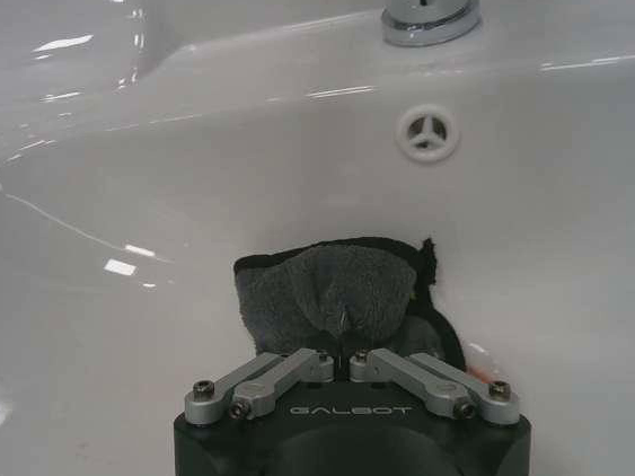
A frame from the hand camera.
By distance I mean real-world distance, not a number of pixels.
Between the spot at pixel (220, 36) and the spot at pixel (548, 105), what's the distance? About 21.5 centimetres
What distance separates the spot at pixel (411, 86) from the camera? About 21.9 centimetres
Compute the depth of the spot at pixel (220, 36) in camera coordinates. About 30.2 centimetres
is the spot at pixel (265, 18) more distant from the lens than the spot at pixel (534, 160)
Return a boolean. True
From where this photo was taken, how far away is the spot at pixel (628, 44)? About 18.9 centimetres
